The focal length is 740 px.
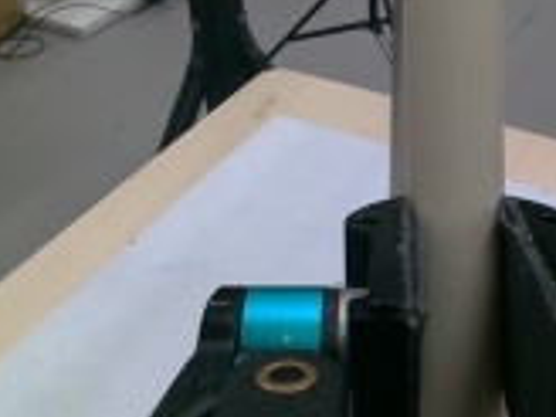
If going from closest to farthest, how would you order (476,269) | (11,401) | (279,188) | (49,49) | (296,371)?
(296,371) → (476,269) → (11,401) → (279,188) → (49,49)

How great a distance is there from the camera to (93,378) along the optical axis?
46.6 cm

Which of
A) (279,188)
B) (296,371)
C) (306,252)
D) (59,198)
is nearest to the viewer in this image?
(296,371)

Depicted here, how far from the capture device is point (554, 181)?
0.601m

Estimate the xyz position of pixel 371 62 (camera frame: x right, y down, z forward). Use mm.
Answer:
(255, -390, 1973)

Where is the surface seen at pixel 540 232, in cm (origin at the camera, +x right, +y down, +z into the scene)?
(3.3, 0.3, 8.8)

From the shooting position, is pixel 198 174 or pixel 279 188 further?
pixel 198 174

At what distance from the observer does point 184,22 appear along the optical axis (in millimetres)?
2287

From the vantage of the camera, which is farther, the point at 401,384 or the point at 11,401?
the point at 11,401

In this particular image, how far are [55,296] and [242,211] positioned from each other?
0.145 meters

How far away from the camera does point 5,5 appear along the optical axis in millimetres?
2251

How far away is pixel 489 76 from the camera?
0.298 ft

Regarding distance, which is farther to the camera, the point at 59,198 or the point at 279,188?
the point at 59,198

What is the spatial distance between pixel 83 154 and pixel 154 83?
0.338 m

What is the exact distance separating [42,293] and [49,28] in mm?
1924

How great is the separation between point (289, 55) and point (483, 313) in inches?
78.22

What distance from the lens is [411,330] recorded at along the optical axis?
7.4 centimetres

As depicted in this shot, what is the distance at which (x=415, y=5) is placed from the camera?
0.304ft

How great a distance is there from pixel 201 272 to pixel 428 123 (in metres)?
0.446

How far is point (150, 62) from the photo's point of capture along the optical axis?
2.103 m

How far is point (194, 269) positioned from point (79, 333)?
0.087 m

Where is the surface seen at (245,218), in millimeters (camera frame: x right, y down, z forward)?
(-22, 8, 571)

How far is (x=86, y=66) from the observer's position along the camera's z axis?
2114 mm
